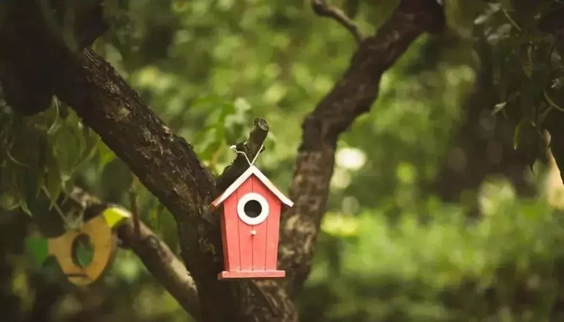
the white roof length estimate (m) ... 0.13
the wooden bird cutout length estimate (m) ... 0.22
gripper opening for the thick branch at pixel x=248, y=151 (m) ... 0.03
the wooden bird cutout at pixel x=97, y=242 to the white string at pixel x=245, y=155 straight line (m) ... 0.59
